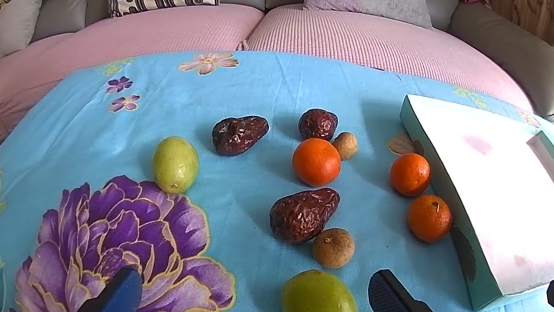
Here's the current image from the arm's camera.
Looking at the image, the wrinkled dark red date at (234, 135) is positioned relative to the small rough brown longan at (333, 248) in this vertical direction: up.
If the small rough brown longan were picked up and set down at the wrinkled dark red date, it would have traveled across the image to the left.
